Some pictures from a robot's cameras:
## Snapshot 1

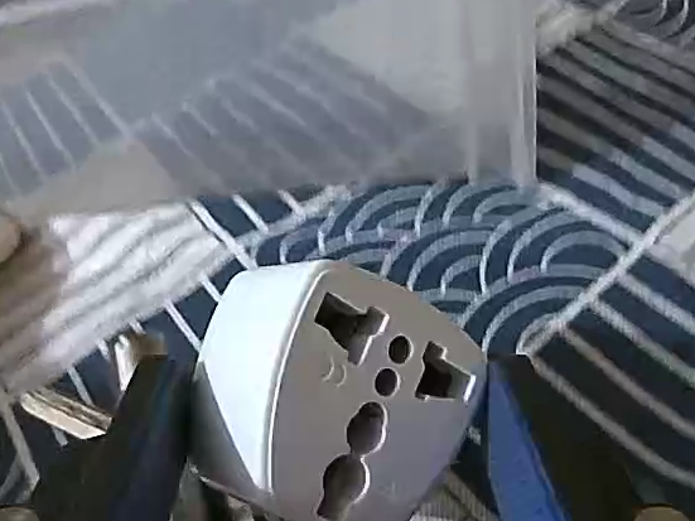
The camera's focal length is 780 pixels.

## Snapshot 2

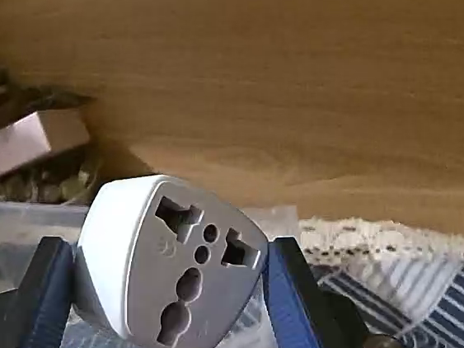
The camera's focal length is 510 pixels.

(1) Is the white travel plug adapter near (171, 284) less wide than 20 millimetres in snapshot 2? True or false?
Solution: False.
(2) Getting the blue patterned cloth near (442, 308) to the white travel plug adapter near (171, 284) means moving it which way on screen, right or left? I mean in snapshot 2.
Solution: left
